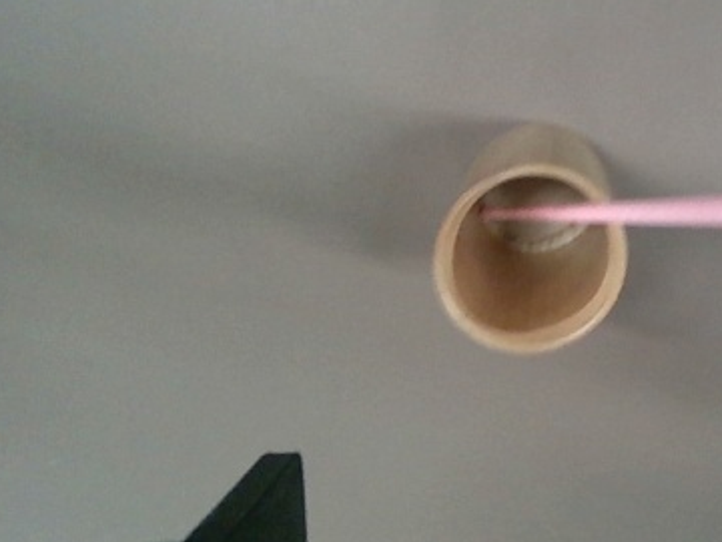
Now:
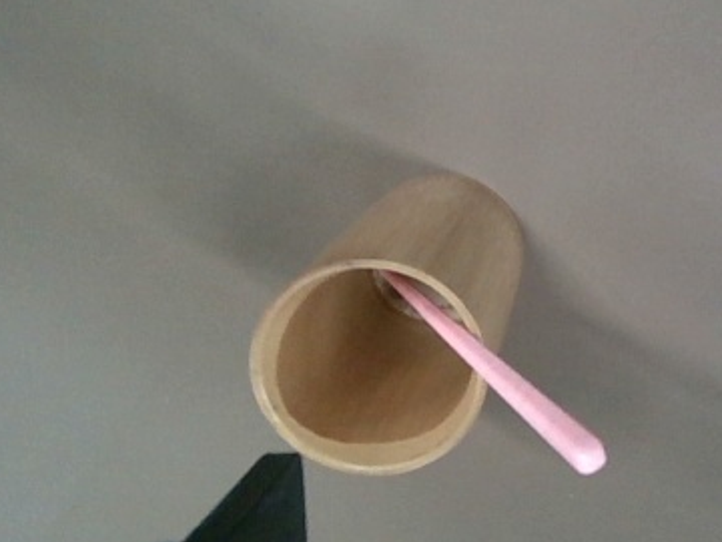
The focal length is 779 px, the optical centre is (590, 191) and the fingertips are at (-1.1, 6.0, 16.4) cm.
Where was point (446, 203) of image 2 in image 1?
[536, 136]
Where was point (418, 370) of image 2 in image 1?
[555, 280]
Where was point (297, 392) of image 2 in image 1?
[476, 306]
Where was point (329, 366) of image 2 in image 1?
[488, 292]
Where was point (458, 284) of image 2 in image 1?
[577, 169]
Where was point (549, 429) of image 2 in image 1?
[698, 212]
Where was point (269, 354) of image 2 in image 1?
[448, 276]
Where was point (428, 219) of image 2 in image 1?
[530, 145]
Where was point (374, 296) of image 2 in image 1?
[496, 242]
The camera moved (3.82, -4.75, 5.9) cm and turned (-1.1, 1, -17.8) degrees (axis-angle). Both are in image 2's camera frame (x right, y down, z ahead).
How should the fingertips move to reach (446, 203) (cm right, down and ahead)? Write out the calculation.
Match in image 1: (536, 136)
Lens distortion: small
With the camera's turn undone = (536, 136) rotated by (1.1, -1, 17.8) degrees = (544, 105)
Shift in x = 544 - 446 = 98 px
Pixels from centre = 544 - 590 = -46 px
Depth = (focal length · move right - pixels from centre · move ahead) / shift = (779 · 3.82 - (-46) · 5.9) / 98 = (2975.78 - (-271.4)) / 98 = 3247.18 / 98 = 33.1 cm
Right of the camera = (x - centre x) · depth / focal length = (446 - 590) · 33.1 / 779 = -6.1 cm
Down from the camera = (y - centre y) · depth / focal length = (203 - 191) · 33.1 / 779 = 0.5 cm
Offset = (right, down, depth) - fingertips = (-6.1, 0.5, 33.1) - (-1.1, 6.0, 16.4) = (-5.0, -5.5, 16.7) cm
Between the fingers? no
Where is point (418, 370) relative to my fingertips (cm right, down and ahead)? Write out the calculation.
Match in image 1: (555, 280)
Lens distortion: small
With the camera's turn undone = (555, 280) rotated by (1.1, -1, 17.8) degrees = (518, 248)
Shift in y = 248 - 370 = -122 px
Pixels from centre = 248 - 191 = 57 px
Depth = (focal length · move down - pixels from centre · move ahead) / shift = (779 · (-4.75) - 57 · 5.9) / (-122) = (-3700.25 - 336.3) / (-122) = -4036.55 / (-122) = 33.1 cm
Right of the camera = (x - centre x) · depth / focal length = (418 - 590) · 33.1 / 779 = -7.3 cm
Down from the camera = (y - centre y) · depth / focal length = (370 - 191) · 33.1 / 779 = 7.6 cm
Offset = (right, down, depth) - fingertips = (-7.3, 7.6, 33.1) - (-1.1, 6.0, 16.4) = (-6.2, 1.6, 16.7) cm
Between the fingers? no
